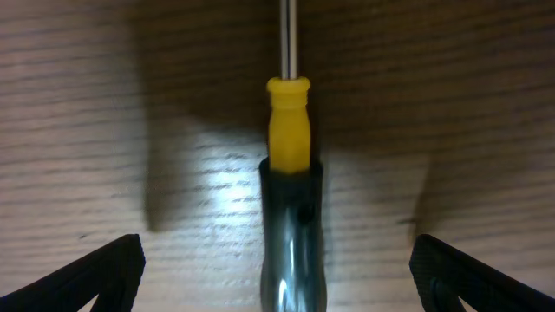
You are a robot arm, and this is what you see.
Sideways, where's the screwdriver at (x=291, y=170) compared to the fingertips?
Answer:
Roughly 0.005 meters to the right for the screwdriver at (x=291, y=170).
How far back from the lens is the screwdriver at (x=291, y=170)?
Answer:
The screwdriver at (x=291, y=170) sits about 0.078 meters away.
